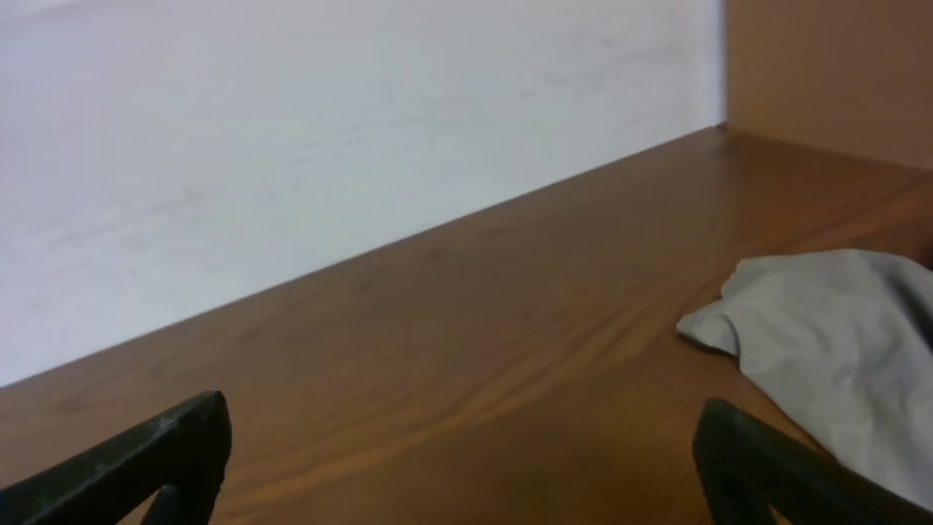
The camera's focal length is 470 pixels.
The approach depth from the fingertips to the white cloth at (821, 318) is about 17.7 centimetres.
To line up with the white cloth at (821, 318), the gripper must shift right.
